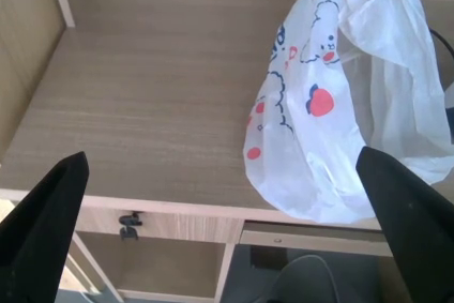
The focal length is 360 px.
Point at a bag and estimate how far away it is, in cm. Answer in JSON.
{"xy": [328, 95], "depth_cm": 33.6}
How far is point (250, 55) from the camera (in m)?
0.58
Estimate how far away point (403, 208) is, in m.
0.10
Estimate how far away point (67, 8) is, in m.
0.59
